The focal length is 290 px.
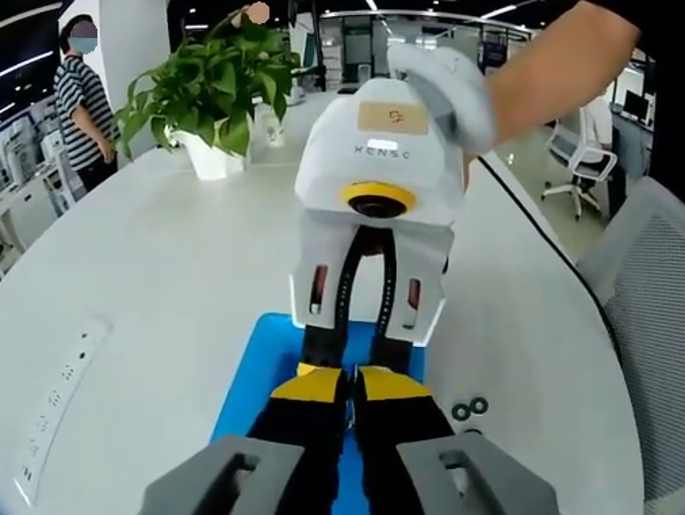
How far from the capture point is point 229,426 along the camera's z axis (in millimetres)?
150

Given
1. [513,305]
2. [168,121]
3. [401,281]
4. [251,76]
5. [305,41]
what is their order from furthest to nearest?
1. [305,41]
2. [251,76]
3. [168,121]
4. [513,305]
5. [401,281]

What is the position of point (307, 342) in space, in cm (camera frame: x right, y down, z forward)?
(-1.9, 4.6, 15.0)

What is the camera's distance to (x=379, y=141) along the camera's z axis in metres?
0.088

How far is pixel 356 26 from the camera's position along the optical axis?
158.85 inches

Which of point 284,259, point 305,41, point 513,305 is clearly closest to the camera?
point 513,305

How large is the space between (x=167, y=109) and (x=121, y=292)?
317 millimetres

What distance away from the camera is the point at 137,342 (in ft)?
0.804

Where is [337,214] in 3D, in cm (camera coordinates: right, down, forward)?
(-0.3, -2.3, 15.3)

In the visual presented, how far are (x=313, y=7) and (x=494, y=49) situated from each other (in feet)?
15.155

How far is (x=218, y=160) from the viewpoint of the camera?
0.528 metres

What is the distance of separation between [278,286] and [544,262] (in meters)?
0.330

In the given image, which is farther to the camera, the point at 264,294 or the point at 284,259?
the point at 284,259

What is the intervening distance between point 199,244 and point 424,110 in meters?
0.372

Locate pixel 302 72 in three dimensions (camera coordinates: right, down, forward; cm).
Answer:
(-24.6, -110.5, 144.5)

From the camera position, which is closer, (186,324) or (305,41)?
(186,324)

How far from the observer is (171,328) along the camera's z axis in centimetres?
26.2

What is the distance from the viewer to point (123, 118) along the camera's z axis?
360 mm

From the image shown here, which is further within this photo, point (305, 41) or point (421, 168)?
point (305, 41)

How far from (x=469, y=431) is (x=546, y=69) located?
0.288 meters

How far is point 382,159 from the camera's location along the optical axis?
0.089 meters

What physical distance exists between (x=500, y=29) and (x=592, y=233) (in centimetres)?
486.7

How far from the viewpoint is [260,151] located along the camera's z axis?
671mm
